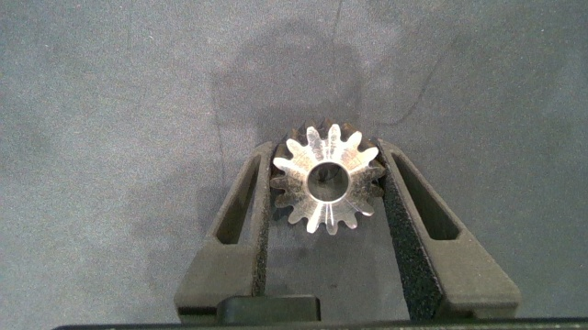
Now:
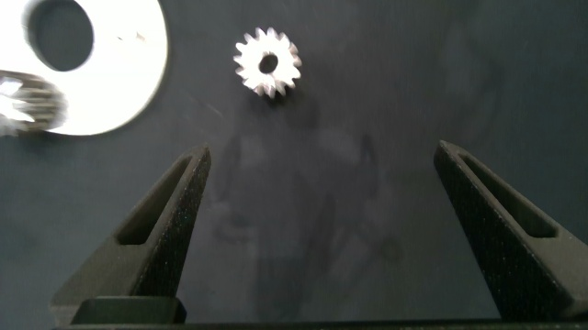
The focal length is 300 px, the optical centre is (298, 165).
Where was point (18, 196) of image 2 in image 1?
[17, 53]
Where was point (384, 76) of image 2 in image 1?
out of view
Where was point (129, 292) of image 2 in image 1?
on the gripper
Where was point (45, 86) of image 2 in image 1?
out of view
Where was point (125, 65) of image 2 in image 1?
out of view
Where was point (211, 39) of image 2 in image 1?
out of view
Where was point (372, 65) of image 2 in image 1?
out of view
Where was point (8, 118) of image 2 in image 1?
out of view
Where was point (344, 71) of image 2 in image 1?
out of view
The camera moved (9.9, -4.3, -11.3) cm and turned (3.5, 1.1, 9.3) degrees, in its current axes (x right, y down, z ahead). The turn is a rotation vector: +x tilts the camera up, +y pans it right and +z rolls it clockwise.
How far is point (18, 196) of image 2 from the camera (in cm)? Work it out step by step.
In image 1: (17, 53)
Lens distortion: small
Corrected for the turn = (17, 53) rotated by (-3.5, -1.1, -9.3) degrees = (-2, 118)
Disparity in y = 118 - 196 = -78 px
Pixels from centre = 118 - 165 = -47 px
Depth = (focal length × move down - pixels from centre × move ahead) / disparity = (300 × (-4.3) - (-47) × (-11.3)) / (-78) = (-1290 - 531.1) / (-78) = -1821.1 / (-78) = 23.3 cm
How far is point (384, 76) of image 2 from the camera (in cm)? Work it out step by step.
In image 1: out of view, so can't triangulate
Depth by eye ≈ 22.3 cm
